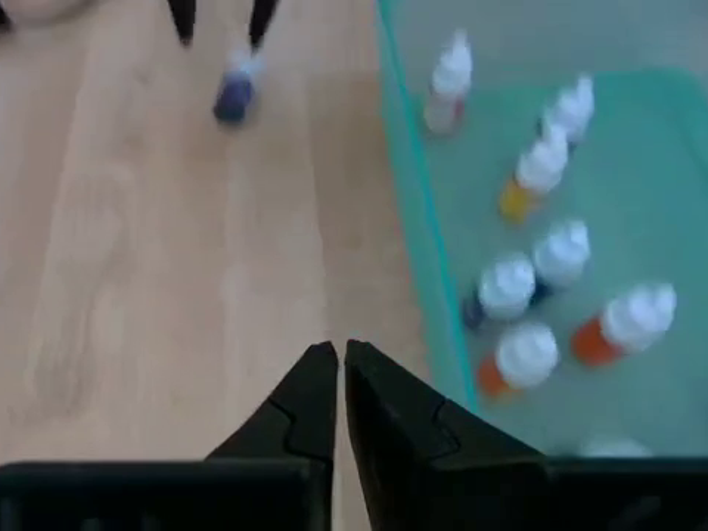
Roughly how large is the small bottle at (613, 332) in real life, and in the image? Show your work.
Real size ≈ 4.3 cm
Endpoints: (575, 355), (675, 298)
Size in the image = √((675 - 575)² + (355 - 298)²) = 115 px
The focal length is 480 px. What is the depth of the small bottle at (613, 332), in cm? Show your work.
Distance from the camera = focal length · real size / size in the image = 480 · 4.3 / 115 = 17.9 cm
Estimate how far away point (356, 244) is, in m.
0.229
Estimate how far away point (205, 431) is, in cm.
19.6
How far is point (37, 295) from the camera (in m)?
0.231
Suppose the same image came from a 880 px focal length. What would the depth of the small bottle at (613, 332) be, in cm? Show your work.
Distance from the camera = focal length · real size / size in the image = 880 · 4.3 / 115 = 32.9 cm
